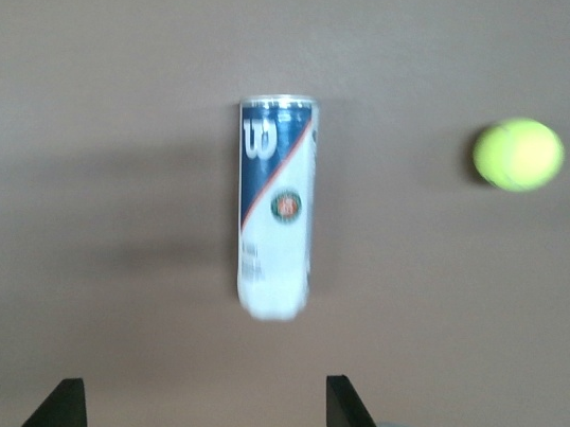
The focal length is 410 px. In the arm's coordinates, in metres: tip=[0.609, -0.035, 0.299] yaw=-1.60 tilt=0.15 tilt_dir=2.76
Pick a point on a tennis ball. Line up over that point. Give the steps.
Tennis ball: at (517, 153)
Going straight down, the gripper lands at: (234, 220)
Gap right in the picture: about 0.260 m
Gap up in the picture: about 0.073 m
Picture right, in the arm's axes = (cos(yaw), sin(yaw)) = (cos(-1.60), sin(-1.60)) = (-0.029, -1.000)
Picture up, in the arm's axes = (-sin(yaw), cos(yaw)) = (1.000, -0.029)
Move = gap right * picture right + gap up * picture up = 0.260 * (-0.029, -1.000) + 0.073 * (1.000, -0.029) = (0.065, -0.262) m
Goal = tip + move = (0.609, -0.035) + (0.065, -0.262) = (0.674, -0.297) m
Distance to move = sqrt(0.065^2 + (-0.262)^2) = 0.270 m
Already lined up (within 0.02 m)? 0.270 >= 0.02, so no
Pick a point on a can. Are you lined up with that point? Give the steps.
Can: at (279, 123)
Going straight down, the gripper lands at: (234, 220)
Gap right in the picture: about 0.043 m
Gap up in the picture: about 0.101 m
Picture right, in the arm's axes = (cos(yaw), sin(yaw)) = (cos(-1.60), sin(-1.60)) = (-0.029, -1.000)
Picture up, in the arm's axes = (-sin(yaw), cos(yaw)) = (1.000, -0.029)
Move = gap right * picture right + gap up * picture up = 0.043 * (-0.029, -1.000) + 0.101 * (1.000, -0.029) = (0.100, -0.046) m
Goal = tip + move = (0.609, -0.035) + (0.100, -0.046) = (0.709, -0.081) m
Distance to move = sqrt(0.100^2 + (-0.046)^2) = 0.110 m
Lined up (within 0.02 m)? 0.110 >= 0.02, so no
